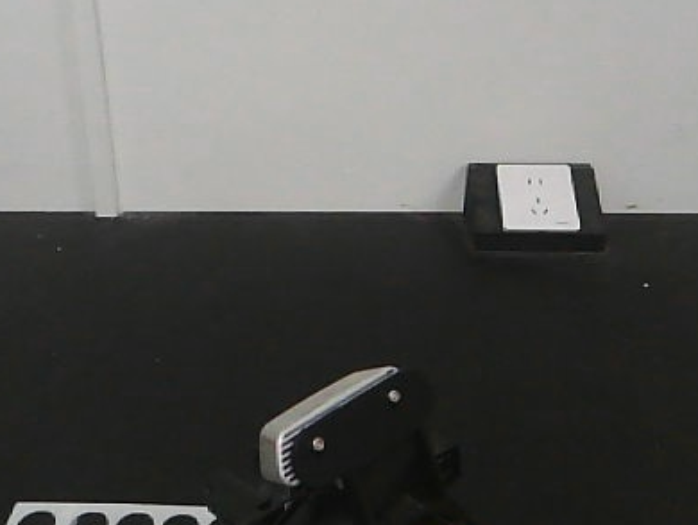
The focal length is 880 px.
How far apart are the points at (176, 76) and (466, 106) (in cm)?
33.5
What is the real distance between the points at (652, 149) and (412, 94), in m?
0.30
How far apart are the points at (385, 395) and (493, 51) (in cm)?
65.0
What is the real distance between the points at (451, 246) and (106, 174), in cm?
41.4
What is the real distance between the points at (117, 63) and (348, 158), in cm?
28.9
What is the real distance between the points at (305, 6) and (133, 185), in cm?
30.7
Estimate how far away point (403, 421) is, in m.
0.40
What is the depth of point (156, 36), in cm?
98.8
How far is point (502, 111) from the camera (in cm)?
101.8
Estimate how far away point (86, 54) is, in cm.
98.3
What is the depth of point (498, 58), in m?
0.99
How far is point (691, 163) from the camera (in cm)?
105.6
